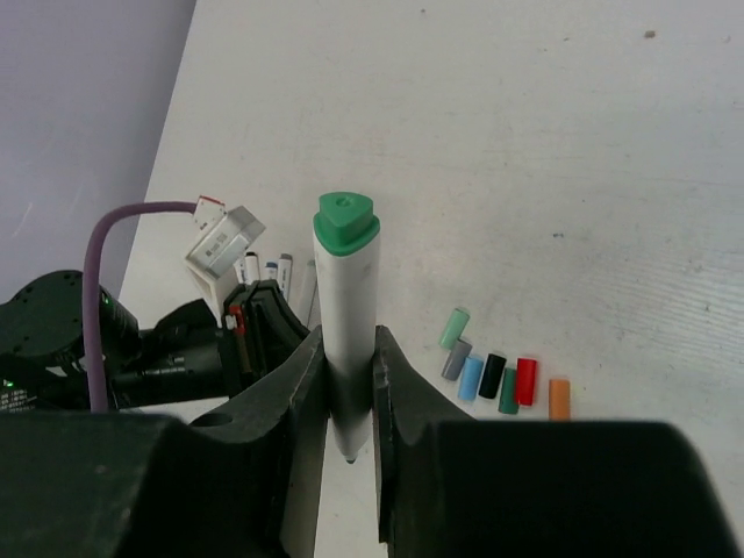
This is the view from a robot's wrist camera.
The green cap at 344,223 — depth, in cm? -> 8.3cm
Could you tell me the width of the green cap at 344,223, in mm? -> 13mm
